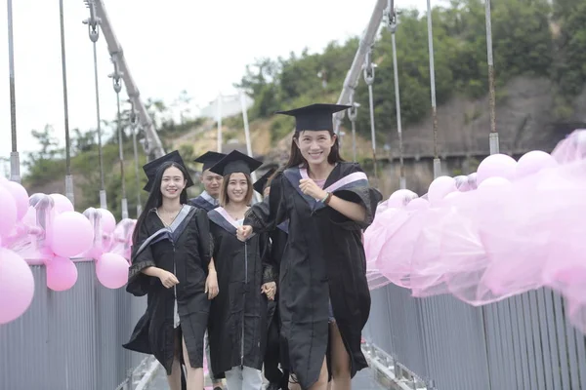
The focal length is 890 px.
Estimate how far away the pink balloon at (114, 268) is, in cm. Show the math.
Endpoints: (111, 252), (111, 288)
True size: about 25.7 cm
Size in pixels = 288 - 252 = 36 px
Depth = focal length * true size / size in pixels = 890 * 25.7 / 36 = 635.4 cm
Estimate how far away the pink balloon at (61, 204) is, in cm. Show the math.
Endpoints: (54, 193), (60, 213)
True size: about 13.0 cm
Size in pixels = sqrt((60 - 54)^2 + (213 - 193)^2) = 21 px
Depth = focal length * true size / size in pixels = 890 * 13.0 / 21 = 551.0 cm
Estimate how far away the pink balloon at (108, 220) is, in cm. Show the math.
Endpoints: (104, 208), (109, 233)
True size: about 19.1 cm
Size in pixels = sqrt((109 - 104)^2 + (233 - 208)^2) = 25 px
Depth = focal length * true size / size in pixels = 890 * 19.1 / 25 = 680.0 cm
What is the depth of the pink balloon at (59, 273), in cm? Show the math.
Endpoints: (59, 256), (59, 291)
True size: about 19.5 cm
Size in pixels = 291 - 256 = 35 px
Depth = focal length * true size / size in pixels = 890 * 19.5 / 35 = 495.9 cm
